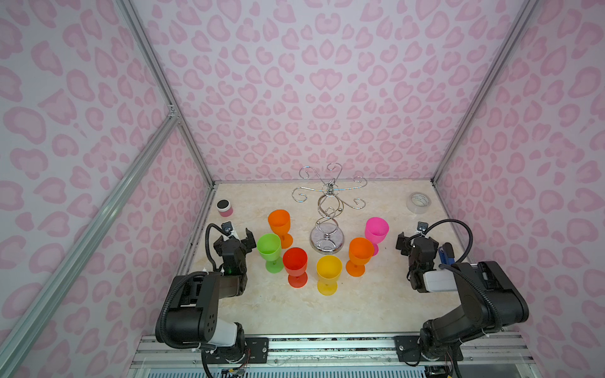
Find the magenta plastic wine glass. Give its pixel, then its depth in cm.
(376, 229), 89.4 cm
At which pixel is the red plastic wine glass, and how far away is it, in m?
(295, 260), 0.800 m
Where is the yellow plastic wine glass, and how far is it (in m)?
(329, 267), 0.814 m
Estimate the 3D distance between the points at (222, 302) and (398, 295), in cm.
63.6
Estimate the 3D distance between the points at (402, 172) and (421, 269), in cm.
63.2
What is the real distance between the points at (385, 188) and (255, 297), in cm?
79.1
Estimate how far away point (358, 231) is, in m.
1.03
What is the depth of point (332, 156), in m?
1.16
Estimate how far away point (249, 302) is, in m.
0.85
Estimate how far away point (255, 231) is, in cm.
104.3
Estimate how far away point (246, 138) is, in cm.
106.8
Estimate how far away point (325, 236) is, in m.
0.99
